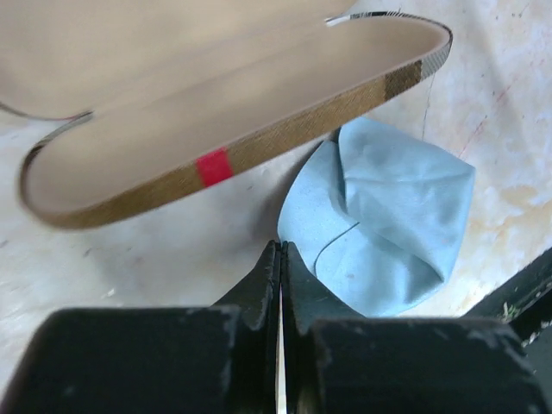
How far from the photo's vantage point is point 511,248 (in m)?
0.204

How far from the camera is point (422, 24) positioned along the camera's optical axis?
0.445 feet

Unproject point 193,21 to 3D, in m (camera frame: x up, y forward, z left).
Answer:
(0.080, 0.144, 0.037)

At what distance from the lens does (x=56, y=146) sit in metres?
0.128

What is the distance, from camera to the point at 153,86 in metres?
0.140

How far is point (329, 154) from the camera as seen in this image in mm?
160

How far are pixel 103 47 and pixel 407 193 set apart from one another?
14.1 centimetres

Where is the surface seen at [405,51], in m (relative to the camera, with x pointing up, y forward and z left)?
(0.060, 0.128, -0.048)

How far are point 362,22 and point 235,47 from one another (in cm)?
6.5

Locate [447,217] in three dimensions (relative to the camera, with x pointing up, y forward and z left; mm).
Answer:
(-4, 147, -73)

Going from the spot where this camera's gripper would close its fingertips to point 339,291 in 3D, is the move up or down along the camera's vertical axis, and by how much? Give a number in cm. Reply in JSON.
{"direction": "down", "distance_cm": 2.1}

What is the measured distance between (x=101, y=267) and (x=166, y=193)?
0.066m

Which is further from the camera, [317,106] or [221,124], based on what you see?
[221,124]

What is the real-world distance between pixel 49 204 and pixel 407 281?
143 mm

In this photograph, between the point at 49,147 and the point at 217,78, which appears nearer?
the point at 49,147

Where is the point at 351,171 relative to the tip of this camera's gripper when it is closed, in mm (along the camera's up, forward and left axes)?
(36, 5, -31)

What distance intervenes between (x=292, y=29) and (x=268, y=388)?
15.0 cm

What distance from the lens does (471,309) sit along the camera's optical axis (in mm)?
198

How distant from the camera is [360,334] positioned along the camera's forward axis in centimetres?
3.2

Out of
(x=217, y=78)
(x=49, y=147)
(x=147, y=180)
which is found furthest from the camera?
(x=217, y=78)

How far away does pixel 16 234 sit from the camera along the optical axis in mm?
128

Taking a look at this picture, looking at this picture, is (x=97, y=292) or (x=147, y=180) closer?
(x=147, y=180)

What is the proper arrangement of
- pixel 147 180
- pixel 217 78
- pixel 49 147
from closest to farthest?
pixel 147 180 < pixel 49 147 < pixel 217 78

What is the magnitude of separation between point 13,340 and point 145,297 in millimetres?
50

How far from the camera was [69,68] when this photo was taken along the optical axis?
0.131 meters

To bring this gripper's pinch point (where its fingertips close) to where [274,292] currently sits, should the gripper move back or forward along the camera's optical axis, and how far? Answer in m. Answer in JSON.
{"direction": "back", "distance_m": 0.056}

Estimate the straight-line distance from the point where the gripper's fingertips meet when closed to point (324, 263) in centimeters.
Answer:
2.4
